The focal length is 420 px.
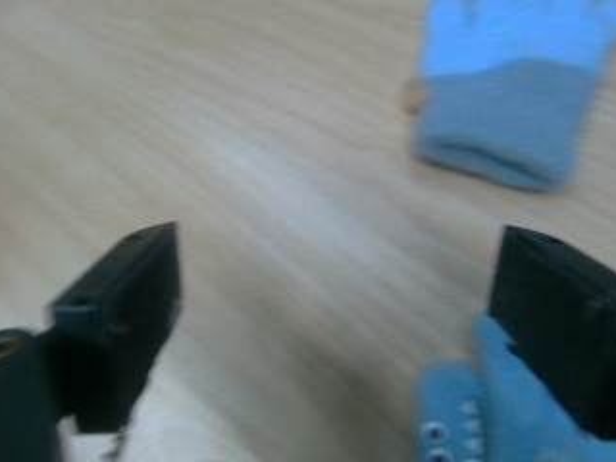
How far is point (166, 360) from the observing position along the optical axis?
143 mm

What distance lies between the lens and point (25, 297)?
0.519ft

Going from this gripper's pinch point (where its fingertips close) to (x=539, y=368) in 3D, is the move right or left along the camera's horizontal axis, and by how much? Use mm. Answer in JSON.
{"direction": "right", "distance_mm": 39}

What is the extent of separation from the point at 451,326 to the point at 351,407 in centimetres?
4.3

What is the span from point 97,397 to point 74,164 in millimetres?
153

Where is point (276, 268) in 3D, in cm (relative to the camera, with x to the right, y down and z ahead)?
(-1.2, 1.4, 15.7)

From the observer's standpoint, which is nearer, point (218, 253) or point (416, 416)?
point (416, 416)

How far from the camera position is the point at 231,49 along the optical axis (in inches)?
8.37

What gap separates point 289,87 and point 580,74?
122 millimetres

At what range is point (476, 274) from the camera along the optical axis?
15.0cm

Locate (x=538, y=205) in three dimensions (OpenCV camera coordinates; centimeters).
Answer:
(8.7, -1.0, 16.1)

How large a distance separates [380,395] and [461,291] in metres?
0.046

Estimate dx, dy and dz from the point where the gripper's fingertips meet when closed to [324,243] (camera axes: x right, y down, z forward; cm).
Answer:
(0.1, -0.2, 4.7)

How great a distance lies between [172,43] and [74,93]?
56 mm

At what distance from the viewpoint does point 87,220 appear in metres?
0.172

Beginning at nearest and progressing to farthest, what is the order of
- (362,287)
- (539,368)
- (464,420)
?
(539,368) < (464,420) < (362,287)

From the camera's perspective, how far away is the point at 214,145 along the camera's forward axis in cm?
18.5

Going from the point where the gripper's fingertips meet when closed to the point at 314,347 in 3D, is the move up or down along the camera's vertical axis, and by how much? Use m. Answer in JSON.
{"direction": "down", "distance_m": 0.033}

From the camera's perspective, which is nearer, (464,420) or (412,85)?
(464,420)

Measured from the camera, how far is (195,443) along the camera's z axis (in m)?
0.131

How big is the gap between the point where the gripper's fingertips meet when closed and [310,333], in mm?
44

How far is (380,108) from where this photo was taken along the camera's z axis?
0.188 m

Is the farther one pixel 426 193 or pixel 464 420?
pixel 426 193

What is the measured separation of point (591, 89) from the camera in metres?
0.172

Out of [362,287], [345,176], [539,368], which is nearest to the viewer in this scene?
[539,368]

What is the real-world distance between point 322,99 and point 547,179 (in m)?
0.099

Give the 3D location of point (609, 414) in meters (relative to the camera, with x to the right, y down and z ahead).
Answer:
(0.048, 0.029, 0.068)
